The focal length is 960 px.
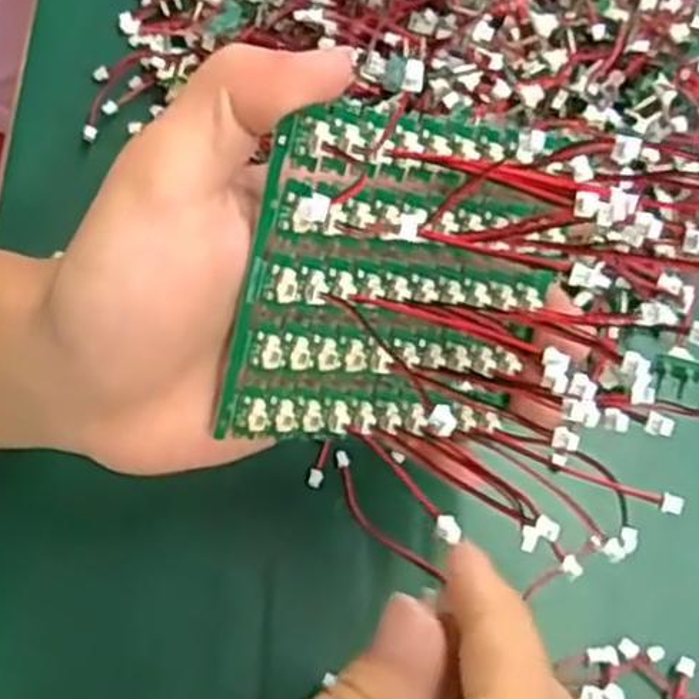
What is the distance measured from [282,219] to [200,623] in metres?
0.145

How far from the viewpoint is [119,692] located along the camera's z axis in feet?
0.962

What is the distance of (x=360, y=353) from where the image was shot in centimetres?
24.7

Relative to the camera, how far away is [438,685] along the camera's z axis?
7.70 inches

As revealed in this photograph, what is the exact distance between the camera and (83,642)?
29.7cm

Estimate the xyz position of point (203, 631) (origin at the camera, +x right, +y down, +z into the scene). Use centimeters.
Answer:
(-4.6, 8.8, 30.3)

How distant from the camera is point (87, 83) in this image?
368 mm

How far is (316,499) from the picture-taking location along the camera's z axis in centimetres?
31.2

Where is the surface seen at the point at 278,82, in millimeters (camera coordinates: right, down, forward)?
(-16, -58, 206)

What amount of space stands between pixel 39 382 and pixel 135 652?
11.0cm

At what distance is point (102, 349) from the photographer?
0.703ft

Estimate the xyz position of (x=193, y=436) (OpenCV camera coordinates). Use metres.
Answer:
(-0.041, 0.023, 0.251)

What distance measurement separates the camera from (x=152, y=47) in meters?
0.367

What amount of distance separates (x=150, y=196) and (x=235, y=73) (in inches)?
1.28

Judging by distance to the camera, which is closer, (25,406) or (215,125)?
(215,125)

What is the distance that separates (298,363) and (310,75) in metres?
0.072

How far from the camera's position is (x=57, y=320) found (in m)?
0.216

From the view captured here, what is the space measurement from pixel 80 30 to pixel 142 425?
8.31 inches

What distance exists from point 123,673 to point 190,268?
149 mm
